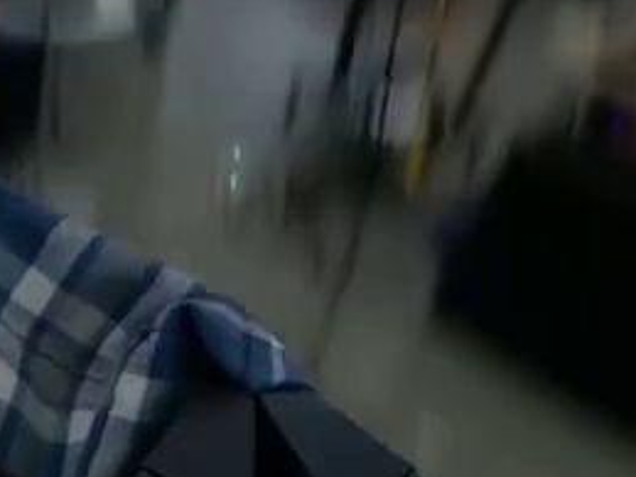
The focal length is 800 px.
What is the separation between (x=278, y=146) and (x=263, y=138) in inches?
2.26

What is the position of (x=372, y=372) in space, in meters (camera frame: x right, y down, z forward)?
(0.125, 0.333, 2.017)

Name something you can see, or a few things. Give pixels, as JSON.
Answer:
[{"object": "plaid garment", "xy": [173, 382]}]

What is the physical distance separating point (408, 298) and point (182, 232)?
0.662 meters

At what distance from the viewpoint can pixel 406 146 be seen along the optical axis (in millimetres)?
2658

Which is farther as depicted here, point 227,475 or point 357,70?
point 357,70

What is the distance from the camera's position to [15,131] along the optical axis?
1993mm

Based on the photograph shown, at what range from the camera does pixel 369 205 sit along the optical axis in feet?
8.346

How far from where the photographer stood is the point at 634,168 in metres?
1.967

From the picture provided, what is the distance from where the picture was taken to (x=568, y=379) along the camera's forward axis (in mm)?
2089

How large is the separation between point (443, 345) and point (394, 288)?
0.226m

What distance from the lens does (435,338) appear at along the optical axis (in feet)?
7.211

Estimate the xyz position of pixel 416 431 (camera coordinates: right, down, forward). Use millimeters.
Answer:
(219, 450, 1905)

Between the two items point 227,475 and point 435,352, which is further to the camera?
point 435,352

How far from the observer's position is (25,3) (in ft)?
4.826

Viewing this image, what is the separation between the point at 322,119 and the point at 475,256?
3.177ft

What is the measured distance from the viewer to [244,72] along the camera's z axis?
2.982 metres

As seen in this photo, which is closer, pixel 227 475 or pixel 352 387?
pixel 227 475
